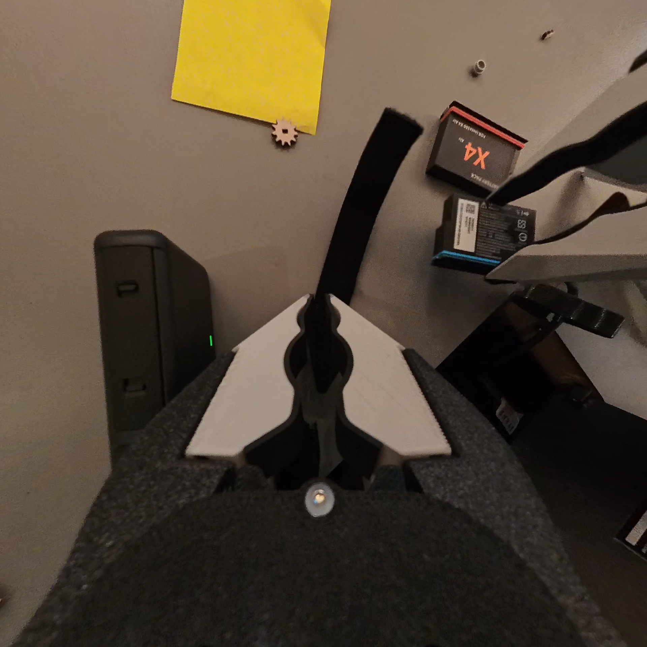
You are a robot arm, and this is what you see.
What's the camera's distance to the spot at pixel [70, 337]?
A. 20.3 inches
B. 5.2 inches
C. 40.0 inches
D. 10.3 inches
B
For this image, determine the depth of the spot at pixel [432, 264].
A. 2.9 inches
B. 1.4 inches
C. 6.2 inches
C
The spot at pixel [167, 418] and the spot at pixel [177, 43]: which is further from the camera?
A. the spot at pixel [167, 418]
B. the spot at pixel [177, 43]
B
Give me the depth of the spot at pixel [116, 361].
A. 3.3 inches
B. 6.7 inches
A
Depth estimate for the spot at pixel [115, 157], please.
A. 5.4 inches
B. 2.9 inches
A
What distance is the spot at pixel [197, 99] from the camera at?
A. 5.7 inches
B. 11.6 inches
A
